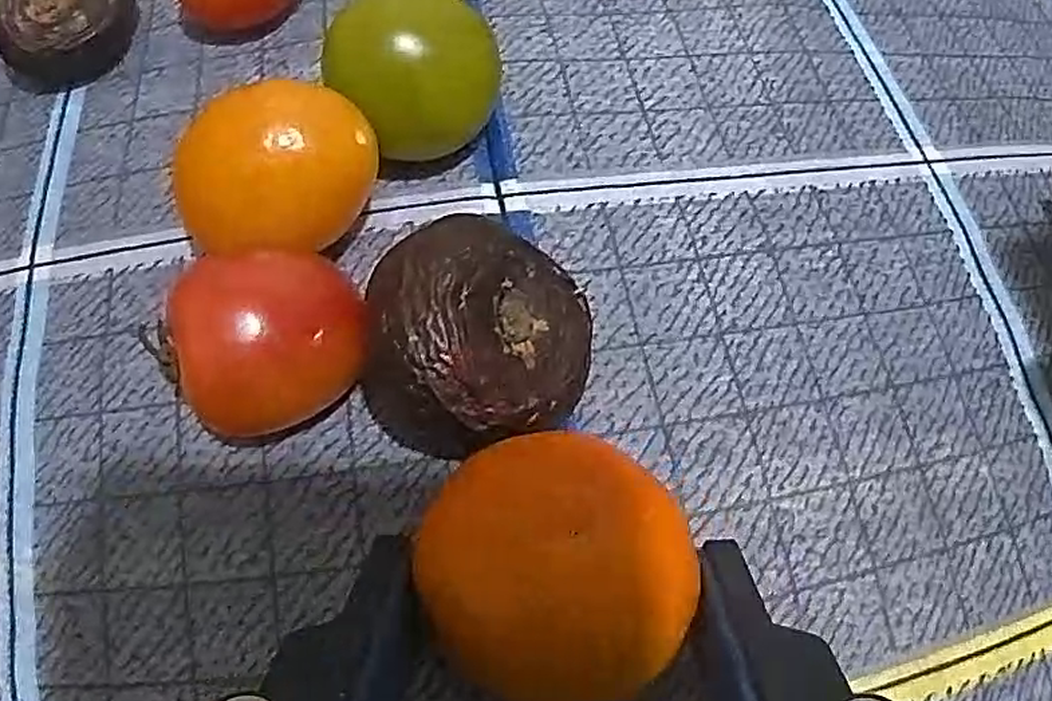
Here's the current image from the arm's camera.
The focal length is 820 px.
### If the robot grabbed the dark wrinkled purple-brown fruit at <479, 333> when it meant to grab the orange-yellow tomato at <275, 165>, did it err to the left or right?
right

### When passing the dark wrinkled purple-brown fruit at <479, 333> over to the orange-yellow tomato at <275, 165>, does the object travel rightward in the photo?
no

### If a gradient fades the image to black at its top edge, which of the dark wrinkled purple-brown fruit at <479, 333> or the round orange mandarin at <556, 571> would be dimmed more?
the dark wrinkled purple-brown fruit

